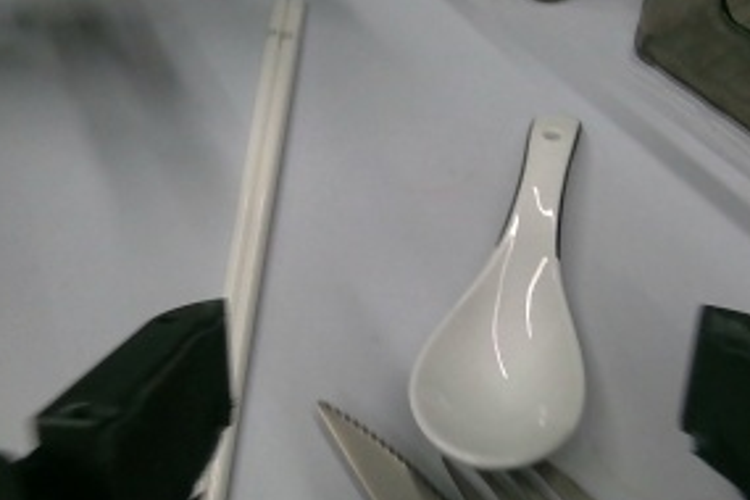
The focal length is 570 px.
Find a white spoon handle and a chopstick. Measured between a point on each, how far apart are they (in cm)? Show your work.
White spoon handle: at (553, 138), depth ≈ 19.5 cm
Chopstick: at (285, 25), depth ≈ 26.6 cm
Gap in the image plane ≈ 12.8 cm
Depth gap = 26.6 − 19.5 = 7.1 cm
Straight-line distance = √(gap in the image plane² + depth gap²) = √(12.8² + 7.1²) = 14.6 cm
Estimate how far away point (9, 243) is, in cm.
21.5
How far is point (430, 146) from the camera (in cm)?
21.2
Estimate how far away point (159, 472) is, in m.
0.07
